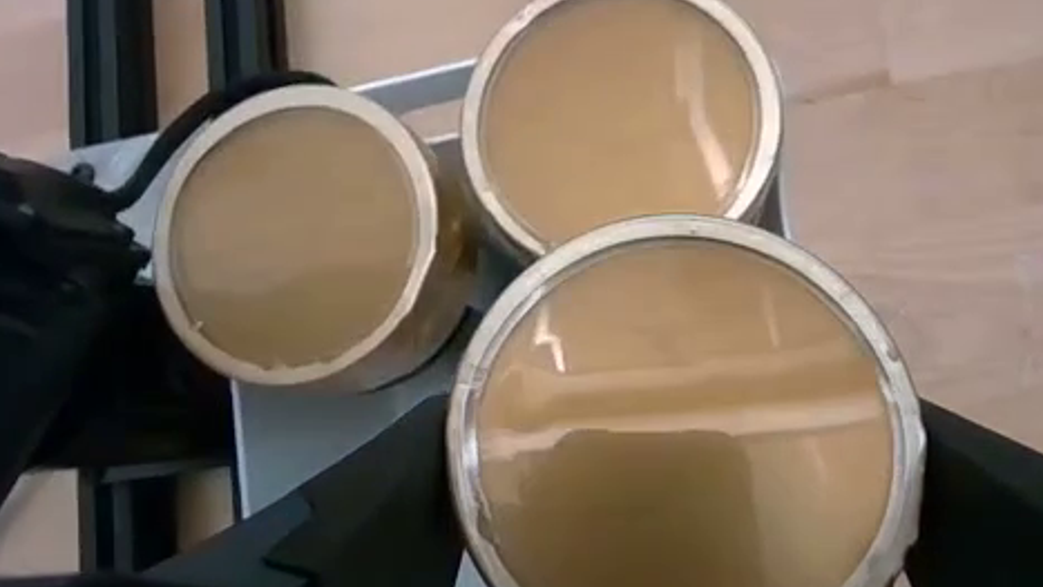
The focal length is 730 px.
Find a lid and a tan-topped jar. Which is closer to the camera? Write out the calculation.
Lid: pixel (686, 425), depth ≈ 8.2 cm
Tan-topped jar: pixel (313, 248), depth ≈ 13.6 cm
Compare the depths: 8.2 < 13.6
Closer to the camera: lid
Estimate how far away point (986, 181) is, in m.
0.233
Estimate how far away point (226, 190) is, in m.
0.140
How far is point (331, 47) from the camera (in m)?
0.274
